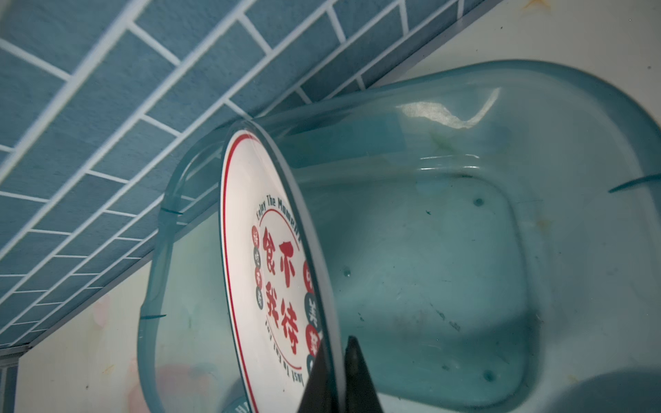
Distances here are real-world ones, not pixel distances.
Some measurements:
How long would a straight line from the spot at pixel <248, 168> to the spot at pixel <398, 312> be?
17.1 cm.
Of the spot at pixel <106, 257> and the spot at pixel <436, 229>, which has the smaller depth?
The spot at pixel <436, 229>.
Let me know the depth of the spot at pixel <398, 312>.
21.2 cm.
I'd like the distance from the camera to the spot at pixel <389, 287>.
21.9 cm.
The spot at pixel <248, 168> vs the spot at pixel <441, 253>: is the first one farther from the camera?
Nope.
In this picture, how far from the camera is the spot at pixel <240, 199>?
18.3 cm.
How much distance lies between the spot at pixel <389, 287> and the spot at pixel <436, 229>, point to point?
6.6 cm.
